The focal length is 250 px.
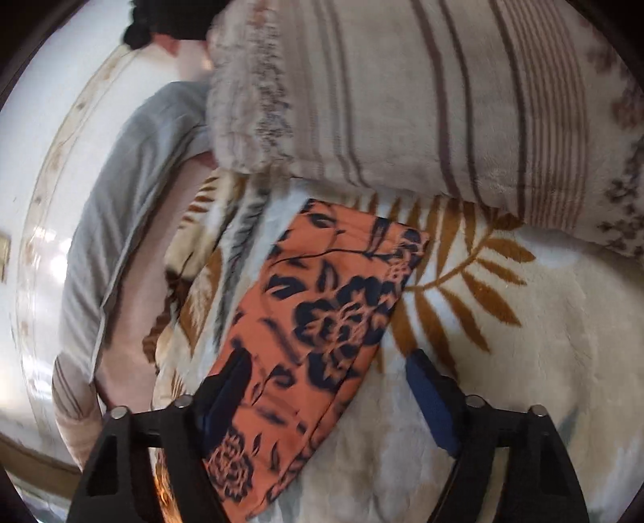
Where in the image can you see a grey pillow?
(120, 193)

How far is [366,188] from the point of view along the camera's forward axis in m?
0.191

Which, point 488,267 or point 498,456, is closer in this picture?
point 498,456

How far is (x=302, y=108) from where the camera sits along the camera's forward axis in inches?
6.03

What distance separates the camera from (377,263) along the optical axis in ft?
0.495

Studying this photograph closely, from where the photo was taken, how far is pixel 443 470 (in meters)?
0.085

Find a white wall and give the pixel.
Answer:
(52,133)

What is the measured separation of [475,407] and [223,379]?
0.306ft

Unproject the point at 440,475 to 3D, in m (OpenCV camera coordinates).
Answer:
(0.056, 0.095, 0.085)

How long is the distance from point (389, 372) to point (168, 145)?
53.4cm

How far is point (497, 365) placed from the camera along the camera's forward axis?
0.089 metres

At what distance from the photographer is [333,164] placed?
6.80 inches

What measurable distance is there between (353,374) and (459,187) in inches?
4.82

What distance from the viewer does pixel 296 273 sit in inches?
7.04

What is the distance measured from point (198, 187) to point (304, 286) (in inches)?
16.92

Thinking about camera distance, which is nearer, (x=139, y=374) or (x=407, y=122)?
(x=407, y=122)

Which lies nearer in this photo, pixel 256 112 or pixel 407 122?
pixel 407 122

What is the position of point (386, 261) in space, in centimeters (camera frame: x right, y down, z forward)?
(3.7, -1.3, 14.8)

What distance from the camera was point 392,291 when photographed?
14.0 cm
